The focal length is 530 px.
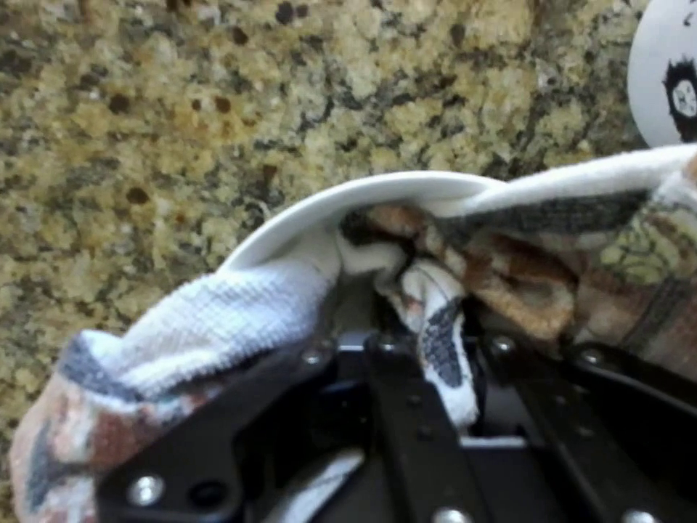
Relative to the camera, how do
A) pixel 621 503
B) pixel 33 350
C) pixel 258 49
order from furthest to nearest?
pixel 33 350
pixel 258 49
pixel 621 503

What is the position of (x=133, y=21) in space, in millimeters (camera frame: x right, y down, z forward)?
(-72, -80, 174)

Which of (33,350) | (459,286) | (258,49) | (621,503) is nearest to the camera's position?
(621,503)

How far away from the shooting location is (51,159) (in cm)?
18.4

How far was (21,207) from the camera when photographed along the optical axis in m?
0.187

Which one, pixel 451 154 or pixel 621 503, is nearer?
pixel 621 503

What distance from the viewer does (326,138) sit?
18.3 centimetres

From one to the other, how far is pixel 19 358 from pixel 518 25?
0.216 meters

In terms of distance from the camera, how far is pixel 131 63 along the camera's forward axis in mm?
177

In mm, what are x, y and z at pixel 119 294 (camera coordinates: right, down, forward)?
(-86, 12, 194)

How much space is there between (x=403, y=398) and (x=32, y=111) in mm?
165

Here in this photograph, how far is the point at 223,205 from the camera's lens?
18.7 centimetres

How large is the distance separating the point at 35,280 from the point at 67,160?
1.85 inches

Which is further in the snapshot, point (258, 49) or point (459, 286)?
point (258, 49)

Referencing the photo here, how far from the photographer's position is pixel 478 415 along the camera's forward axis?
0.415 ft

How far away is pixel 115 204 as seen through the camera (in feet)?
0.614

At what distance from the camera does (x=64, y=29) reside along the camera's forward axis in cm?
17.5

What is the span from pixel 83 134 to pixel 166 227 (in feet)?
0.142

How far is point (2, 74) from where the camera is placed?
0.178 metres

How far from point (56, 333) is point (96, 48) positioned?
4.14 inches

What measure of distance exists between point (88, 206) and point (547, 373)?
6.30 inches

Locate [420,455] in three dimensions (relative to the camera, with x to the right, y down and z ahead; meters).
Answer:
(0.011, 0.030, 0.084)

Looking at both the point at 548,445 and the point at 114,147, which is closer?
the point at 548,445
